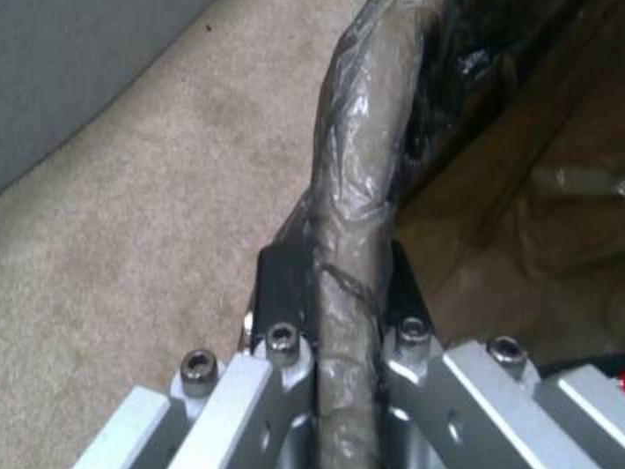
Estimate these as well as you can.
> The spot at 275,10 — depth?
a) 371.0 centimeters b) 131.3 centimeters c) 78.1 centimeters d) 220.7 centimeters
c
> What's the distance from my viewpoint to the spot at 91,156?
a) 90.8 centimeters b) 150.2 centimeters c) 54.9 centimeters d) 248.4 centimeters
c
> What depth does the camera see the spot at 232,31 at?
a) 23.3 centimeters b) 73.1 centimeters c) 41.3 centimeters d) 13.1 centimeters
b
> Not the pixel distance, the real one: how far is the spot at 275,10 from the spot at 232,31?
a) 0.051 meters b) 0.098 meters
b
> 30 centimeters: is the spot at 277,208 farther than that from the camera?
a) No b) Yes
b
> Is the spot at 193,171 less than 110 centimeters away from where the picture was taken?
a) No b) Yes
b
